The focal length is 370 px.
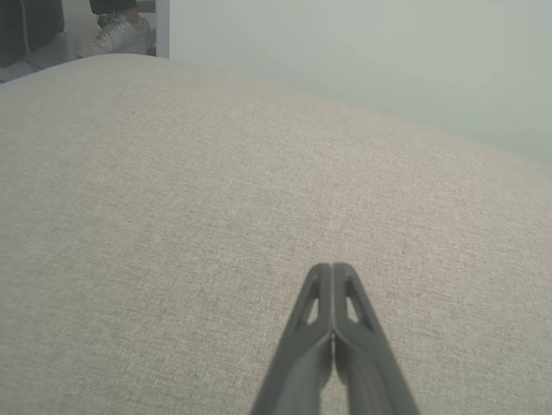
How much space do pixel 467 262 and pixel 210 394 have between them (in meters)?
0.186

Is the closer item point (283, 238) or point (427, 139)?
point (283, 238)

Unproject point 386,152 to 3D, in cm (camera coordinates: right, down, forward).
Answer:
(10.8, -5.3, 36.1)

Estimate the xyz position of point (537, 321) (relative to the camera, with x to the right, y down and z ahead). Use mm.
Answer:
(166, 72, 208)

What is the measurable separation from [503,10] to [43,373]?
80.8cm

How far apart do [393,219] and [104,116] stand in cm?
25.2

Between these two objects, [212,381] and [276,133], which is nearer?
[212,381]

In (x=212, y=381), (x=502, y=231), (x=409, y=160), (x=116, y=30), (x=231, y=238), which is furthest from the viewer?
(x=116, y=30)

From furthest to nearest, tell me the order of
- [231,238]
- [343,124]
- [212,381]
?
[343,124], [231,238], [212,381]

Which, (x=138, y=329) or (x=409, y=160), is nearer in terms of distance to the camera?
(x=138, y=329)

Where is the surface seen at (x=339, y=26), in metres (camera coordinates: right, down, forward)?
(0.121, -0.340, 0.730)

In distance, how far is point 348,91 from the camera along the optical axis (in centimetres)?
78.5

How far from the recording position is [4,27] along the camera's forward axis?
4.468 feet

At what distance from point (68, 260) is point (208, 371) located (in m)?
0.099

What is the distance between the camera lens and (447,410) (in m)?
0.165

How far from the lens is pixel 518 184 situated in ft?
1.171

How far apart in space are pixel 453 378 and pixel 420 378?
1.9cm

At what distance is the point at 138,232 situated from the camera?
9.18 inches

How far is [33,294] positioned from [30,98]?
0.238m

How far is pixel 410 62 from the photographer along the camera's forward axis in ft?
2.378

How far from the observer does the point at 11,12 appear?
1.392m

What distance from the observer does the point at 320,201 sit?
0.906 feet

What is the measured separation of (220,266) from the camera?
0.716ft
